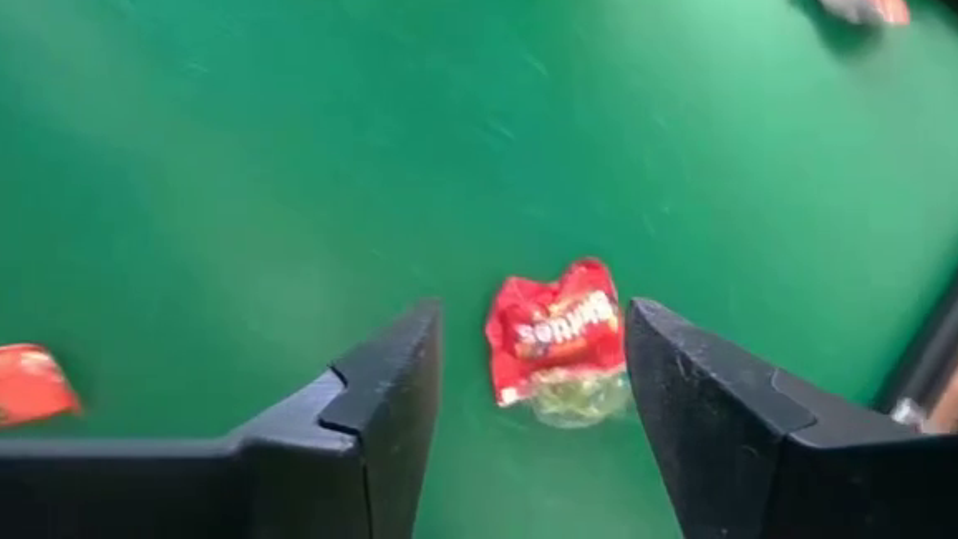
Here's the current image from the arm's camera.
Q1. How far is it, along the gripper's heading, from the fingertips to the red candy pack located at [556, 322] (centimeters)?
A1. About 17.0 cm.

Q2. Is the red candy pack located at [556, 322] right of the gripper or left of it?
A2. Right.

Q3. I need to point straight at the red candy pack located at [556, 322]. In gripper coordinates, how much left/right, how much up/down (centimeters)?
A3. 2.3 cm right, 9.5 cm down.

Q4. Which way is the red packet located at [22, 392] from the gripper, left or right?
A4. Left.

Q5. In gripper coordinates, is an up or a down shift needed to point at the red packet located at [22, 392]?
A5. Down.

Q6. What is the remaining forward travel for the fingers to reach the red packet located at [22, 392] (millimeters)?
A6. About 124 mm.

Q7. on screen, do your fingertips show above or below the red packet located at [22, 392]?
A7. Above.

